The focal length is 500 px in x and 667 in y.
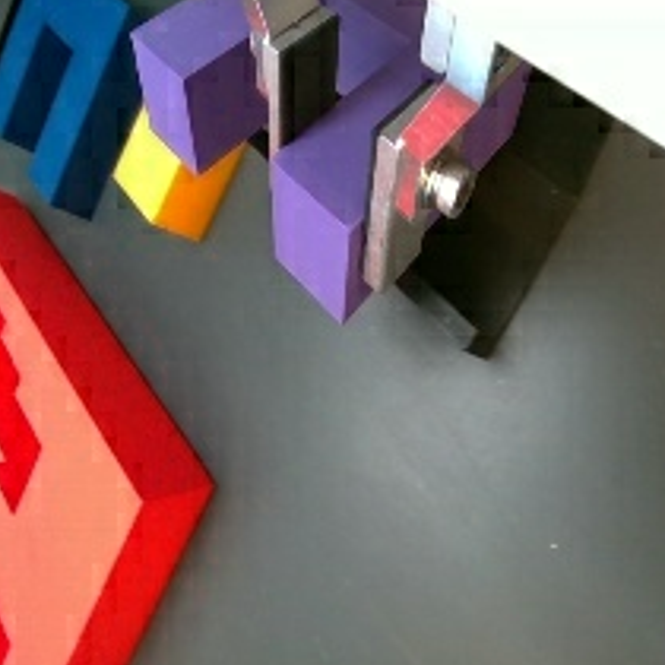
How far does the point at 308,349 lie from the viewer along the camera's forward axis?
242 mm

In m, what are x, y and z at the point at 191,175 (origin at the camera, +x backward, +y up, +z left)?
(-0.246, 0.059, 0.071)

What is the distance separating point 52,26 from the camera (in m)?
0.298

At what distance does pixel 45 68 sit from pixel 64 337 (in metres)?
0.155

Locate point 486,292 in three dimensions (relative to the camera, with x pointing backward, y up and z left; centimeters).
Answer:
(-20.2, 1.2, -6.2)

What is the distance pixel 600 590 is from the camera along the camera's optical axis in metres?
0.185

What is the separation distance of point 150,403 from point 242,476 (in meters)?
0.061

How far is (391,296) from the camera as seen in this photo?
0.742 ft

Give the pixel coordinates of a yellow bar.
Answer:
[178, 178]

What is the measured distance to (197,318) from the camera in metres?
0.272

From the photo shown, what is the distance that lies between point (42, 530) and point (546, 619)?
22.6 cm

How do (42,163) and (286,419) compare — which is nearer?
(286,419)

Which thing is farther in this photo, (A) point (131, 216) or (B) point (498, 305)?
(A) point (131, 216)

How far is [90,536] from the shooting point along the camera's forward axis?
22.1 centimetres

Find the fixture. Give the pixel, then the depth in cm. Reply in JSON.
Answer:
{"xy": [505, 239], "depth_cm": 20.1}

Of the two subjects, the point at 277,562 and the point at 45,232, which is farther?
the point at 45,232

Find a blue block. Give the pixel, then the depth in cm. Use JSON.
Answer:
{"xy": [45, 80], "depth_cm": 32.1}

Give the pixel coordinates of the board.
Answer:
[26,444]

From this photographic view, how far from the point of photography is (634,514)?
0.599 ft

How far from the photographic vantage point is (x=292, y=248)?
0.154 meters

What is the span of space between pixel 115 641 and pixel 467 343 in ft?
0.695
